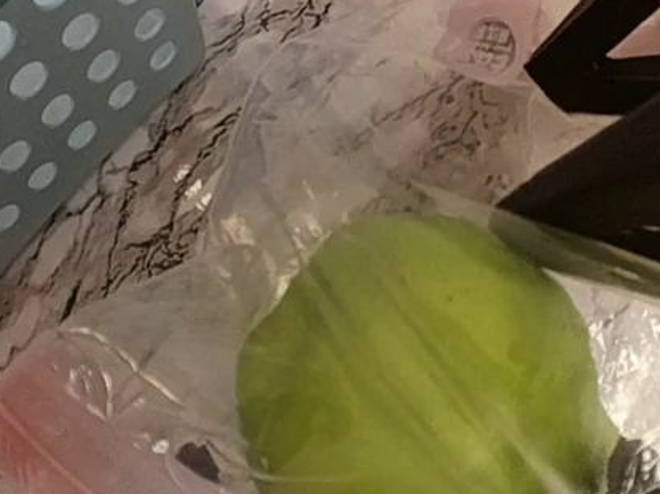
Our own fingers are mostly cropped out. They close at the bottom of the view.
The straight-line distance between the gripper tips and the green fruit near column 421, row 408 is 3 centimeters.
